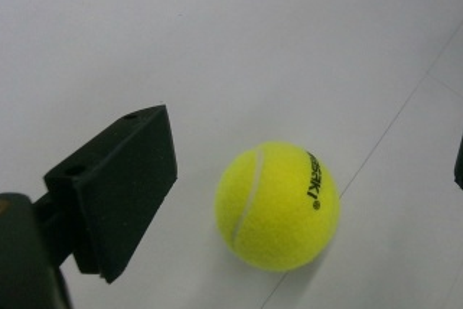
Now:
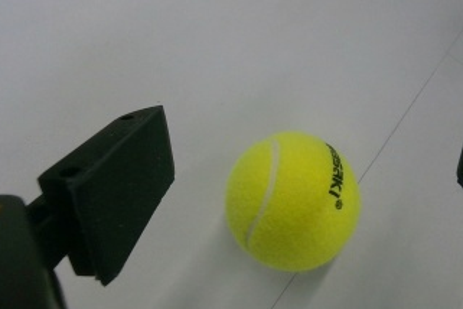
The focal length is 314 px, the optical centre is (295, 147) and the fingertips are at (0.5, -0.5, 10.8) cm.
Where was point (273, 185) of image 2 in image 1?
[256, 187]
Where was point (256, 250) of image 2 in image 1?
[240, 248]
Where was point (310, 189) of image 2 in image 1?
[290, 191]
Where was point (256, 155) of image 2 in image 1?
[242, 161]
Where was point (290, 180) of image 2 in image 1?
[272, 183]
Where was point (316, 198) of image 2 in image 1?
[295, 199]
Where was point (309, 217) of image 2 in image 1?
[288, 216]
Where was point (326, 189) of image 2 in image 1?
[305, 191]
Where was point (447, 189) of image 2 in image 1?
[432, 196]
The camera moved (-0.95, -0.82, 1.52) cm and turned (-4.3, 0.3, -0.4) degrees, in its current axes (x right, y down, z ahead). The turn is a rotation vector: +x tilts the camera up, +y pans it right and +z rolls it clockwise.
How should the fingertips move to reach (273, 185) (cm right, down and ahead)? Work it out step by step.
Match in image 1: (256, 187)
Lens distortion: small
With the camera's turn undone = (256, 187) rotated by (4.3, -0.3, 0.4) degrees = (254, 163)
Disparity in y = 163 − 185 = -22 px
Pixels from centre = 163 − 147 = 16 px
Depth = (focal length × move down − pixels from centre × move ahead) / disparity = (314 × (-0.82) − 16 × 1.52) / (-22) = (-257.48 − 24.32) / (-22) = -281.8 / (-22) = 12.8 cm
Right of the camera = (x − centre x) × depth / focal length = (273 − 295) × 12.8 / 314 = -0.9 cm
Down from the camera = (y − centre y) × depth / focal length = (185 − 147) × 12.8 / 314 = 1.5 cm
Offset = (right, down, depth) − fingertips = (-0.9, 1.5, 12.8) − (0.5, -0.5, 10.8) = (-1.4, 2.0, 2.0) cm
Is that point where the fingertips would close? no
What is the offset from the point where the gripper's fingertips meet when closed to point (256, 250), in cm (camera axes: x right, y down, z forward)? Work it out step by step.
Match in image 1: (240, 248)
Lens distortion: small
With the camera's turn undone = (240, 248) rotated by (4.3, -0.3, 0.4) degrees = (239, 222)
Disparity in y = 222 − 250 = -28 px
Pixels from centre = 222 − 147 = 75 px
Depth = (focal length × move down − pixels from centre × move ahead) / disparity = (314 × (-0.82) − 75 × 1.52) / (-28) = (-257.48 − 114) / (-28) = -371.48 / (-28) = 13.3 cm
Right of the camera = (x − centre x) × depth / focal length = (256 − 295) × 13.3 / 314 = -1.7 cm
Down from the camera = (y − centre y) × depth / focal length = (250 − 147) × 13.3 / 314 = 4.4 cm
Offset = (right, down, depth) − fingertips = (-1.7, 4.4, 13.3) − (0.5, -0.5, 10.8) = (-2.2, 4.9, 2.5) cm
Is that point where the fingertips would close? no
